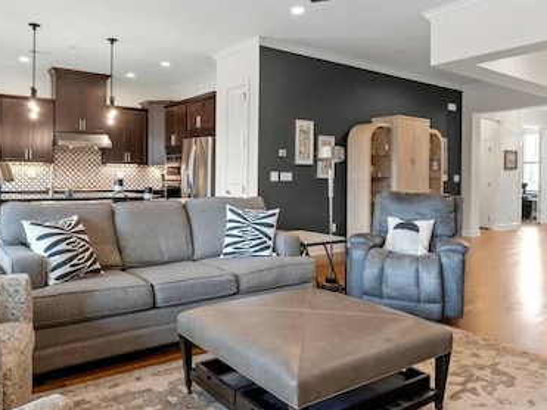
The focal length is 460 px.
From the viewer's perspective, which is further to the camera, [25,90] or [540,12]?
[25,90]

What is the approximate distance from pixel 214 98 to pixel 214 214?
10.7 feet

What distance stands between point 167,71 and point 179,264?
4.80 metres

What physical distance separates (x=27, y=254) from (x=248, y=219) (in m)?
1.72

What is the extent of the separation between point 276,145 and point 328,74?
4.45 feet

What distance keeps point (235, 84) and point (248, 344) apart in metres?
4.47

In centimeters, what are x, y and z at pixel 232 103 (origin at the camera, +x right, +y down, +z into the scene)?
(-54, -131, 588)

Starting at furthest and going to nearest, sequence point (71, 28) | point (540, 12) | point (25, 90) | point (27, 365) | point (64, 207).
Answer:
point (25, 90)
point (71, 28)
point (540, 12)
point (64, 207)
point (27, 365)

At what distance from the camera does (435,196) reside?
4.12 meters

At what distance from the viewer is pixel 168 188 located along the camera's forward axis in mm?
7893

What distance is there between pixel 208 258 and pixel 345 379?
81.7 inches

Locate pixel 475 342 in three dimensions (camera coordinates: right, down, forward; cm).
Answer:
(137, 94, 326)

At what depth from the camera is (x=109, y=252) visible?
3295 mm

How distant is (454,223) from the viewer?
400cm

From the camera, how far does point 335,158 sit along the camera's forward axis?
213 inches

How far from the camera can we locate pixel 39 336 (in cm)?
250

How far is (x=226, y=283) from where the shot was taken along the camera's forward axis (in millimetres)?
3173

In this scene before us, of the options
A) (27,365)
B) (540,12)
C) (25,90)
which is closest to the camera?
(27,365)

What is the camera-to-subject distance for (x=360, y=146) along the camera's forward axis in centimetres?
632

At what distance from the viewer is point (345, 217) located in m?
6.67

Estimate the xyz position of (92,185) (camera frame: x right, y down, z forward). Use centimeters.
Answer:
(-317, -35, 788)

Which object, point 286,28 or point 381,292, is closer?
point 381,292

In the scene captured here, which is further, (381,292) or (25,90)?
(25,90)
